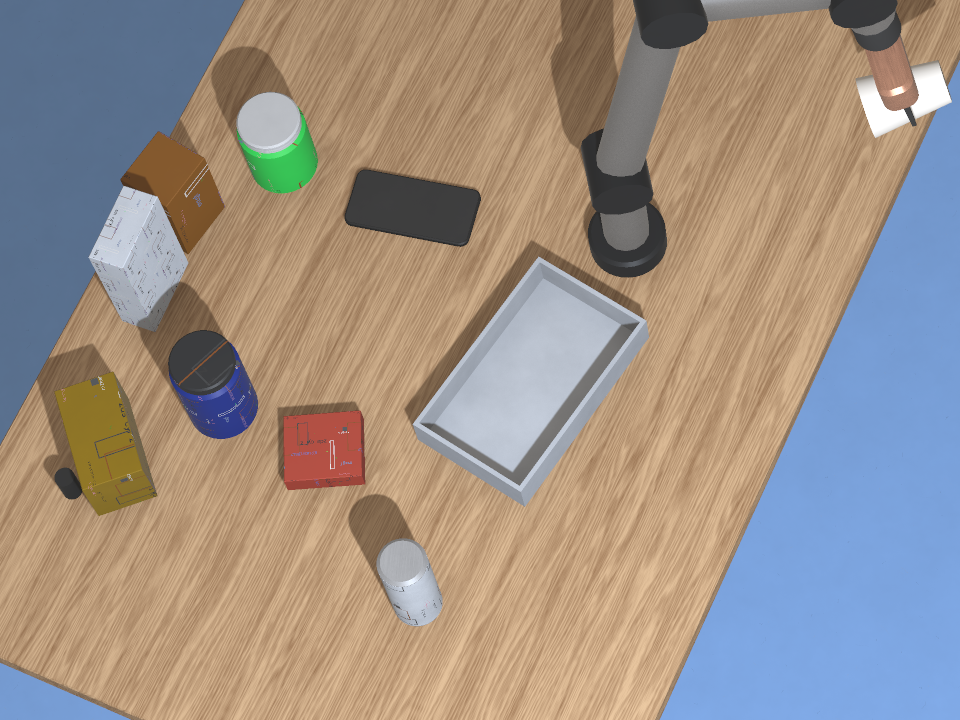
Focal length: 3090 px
Question: how far is it the can at [409, 582] to the cylinder at [68, 483]
1: 0.20 m
2: 0.43 m
Answer: 2

Question: does the cylinder at [68, 483] exceed 2 m in distance from the camera
1: Yes
2: No
Answer: 1

Question: Does the camera see the can at [409, 582] from a shorter distance than the point at [124, 150]?
1: Yes
2: No
Answer: 1

Question: Does the point at [65, 595] or the point at [18, 22] sit farther from the camera?
1: the point at [18, 22]
2: the point at [65, 595]
Answer: 1

